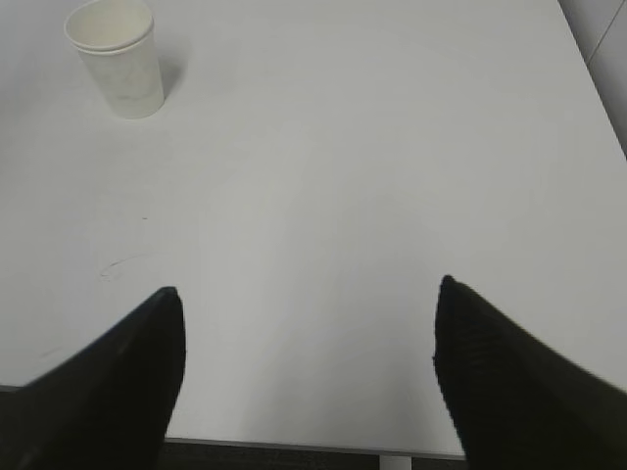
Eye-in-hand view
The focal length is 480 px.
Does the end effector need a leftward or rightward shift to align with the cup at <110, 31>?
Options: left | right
left
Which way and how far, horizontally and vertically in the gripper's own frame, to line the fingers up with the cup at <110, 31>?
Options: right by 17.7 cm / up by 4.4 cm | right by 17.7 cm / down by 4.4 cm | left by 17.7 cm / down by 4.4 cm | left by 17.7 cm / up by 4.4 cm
left by 17.7 cm / up by 4.4 cm
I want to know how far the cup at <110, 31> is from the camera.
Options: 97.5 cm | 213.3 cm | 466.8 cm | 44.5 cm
44.5 cm
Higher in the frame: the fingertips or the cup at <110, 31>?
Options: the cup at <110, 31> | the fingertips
the cup at <110, 31>
